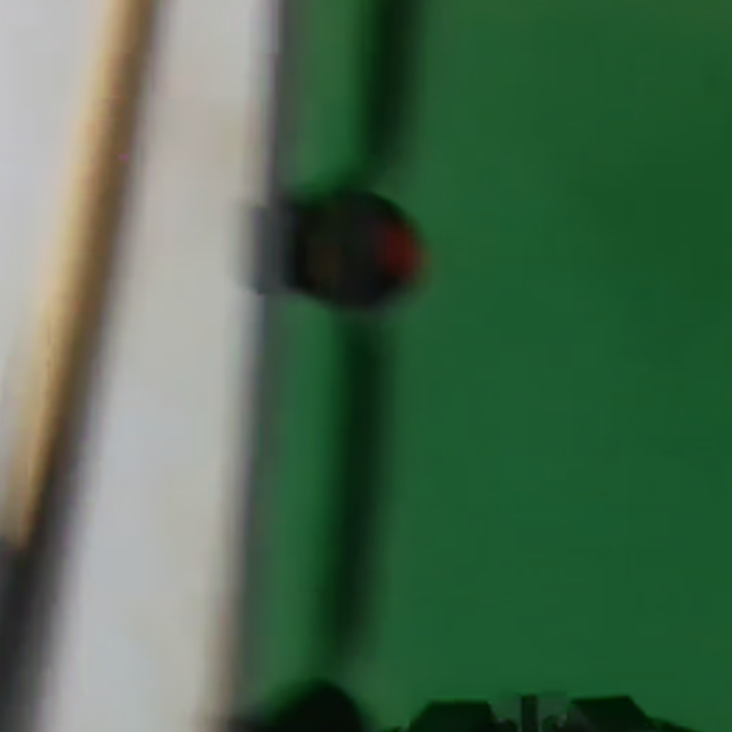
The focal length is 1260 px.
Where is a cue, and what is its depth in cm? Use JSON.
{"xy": [54, 374], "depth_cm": 42.4}
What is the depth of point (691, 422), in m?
0.362
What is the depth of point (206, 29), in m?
0.414
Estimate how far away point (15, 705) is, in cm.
43.3
